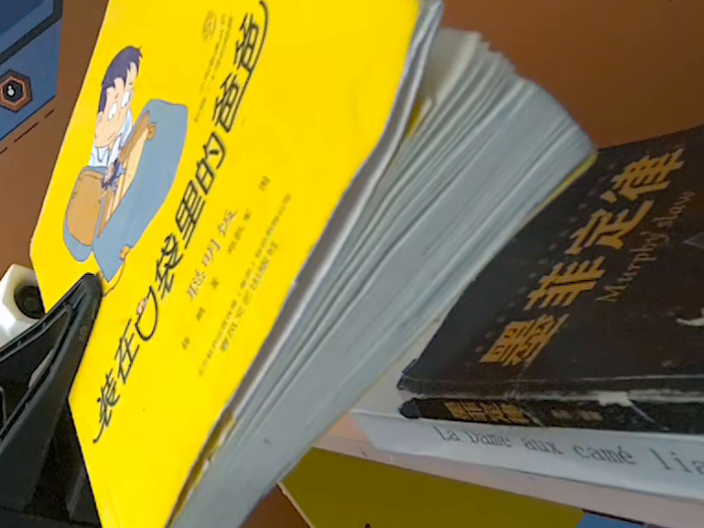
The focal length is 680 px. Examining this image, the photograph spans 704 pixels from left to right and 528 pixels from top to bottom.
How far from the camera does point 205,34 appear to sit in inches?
7.89

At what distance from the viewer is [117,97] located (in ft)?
0.844

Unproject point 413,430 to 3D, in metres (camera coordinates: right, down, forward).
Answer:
(0.023, 0.071, 0.341)

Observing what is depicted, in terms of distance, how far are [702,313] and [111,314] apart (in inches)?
6.80

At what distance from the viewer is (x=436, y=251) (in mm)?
143

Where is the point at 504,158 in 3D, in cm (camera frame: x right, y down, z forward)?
(2.4, -1.8, 13.9)

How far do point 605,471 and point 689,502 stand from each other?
0.99 inches

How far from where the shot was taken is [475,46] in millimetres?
132

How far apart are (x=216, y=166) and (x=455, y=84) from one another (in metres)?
0.067

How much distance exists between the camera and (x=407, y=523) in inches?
24.85

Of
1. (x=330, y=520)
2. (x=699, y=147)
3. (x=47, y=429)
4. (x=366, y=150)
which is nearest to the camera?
(x=366, y=150)

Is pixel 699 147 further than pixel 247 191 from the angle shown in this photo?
Yes

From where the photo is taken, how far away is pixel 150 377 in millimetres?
180

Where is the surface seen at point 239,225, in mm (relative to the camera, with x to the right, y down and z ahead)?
(-26, -9, 160)

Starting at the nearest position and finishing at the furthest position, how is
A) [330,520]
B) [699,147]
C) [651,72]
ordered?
[699,147] → [330,520] → [651,72]

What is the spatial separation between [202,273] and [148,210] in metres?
0.047

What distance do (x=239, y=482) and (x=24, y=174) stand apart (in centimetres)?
63.8

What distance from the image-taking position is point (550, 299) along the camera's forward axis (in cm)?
31.0

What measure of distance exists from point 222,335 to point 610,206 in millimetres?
224

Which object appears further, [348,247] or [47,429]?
[47,429]

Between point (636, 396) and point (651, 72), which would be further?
point (651, 72)

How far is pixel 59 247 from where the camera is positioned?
0.271m

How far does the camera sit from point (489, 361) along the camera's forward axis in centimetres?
30.0
